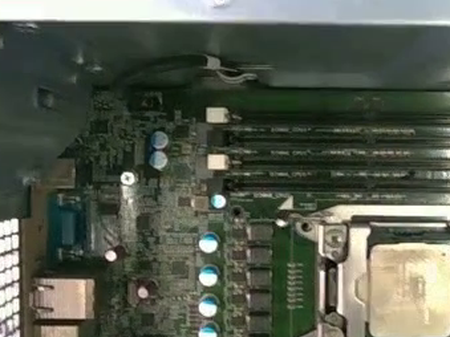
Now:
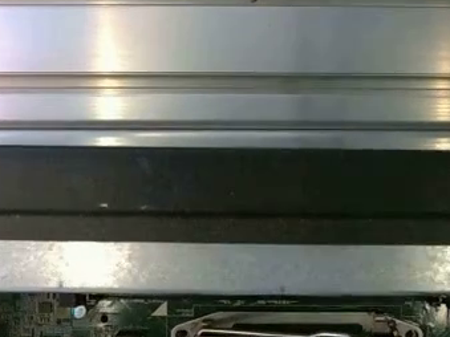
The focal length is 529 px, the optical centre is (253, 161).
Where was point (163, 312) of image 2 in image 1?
[289, 206]
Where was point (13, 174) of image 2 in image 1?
moved
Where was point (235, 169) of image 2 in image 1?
moved
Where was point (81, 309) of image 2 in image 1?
[220, 199]
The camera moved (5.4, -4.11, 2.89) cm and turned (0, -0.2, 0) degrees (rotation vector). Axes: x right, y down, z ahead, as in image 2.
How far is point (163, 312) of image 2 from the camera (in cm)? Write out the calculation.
In image 1: (289, 206)
Lens distortion: small
With the camera's turn undone = (289, 206) rotated by (0, 0.2, 0) degrees = (291, 206)
Shift in x = 291 − 163 = 128 px
Pixels from centre = 291 − 253 = 38 px
Depth = (focal length × move right − pixels from centre × move ahead) / shift = (529 × 5.4 − 38 × 2.89) / 128 = (2856.6 − 109.82) / 128 = 2746.78 / 128 = 21.5 cm
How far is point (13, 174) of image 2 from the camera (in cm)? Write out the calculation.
In image 1: it moved, so can't triangulate
Depth ≈ 6.5 cm
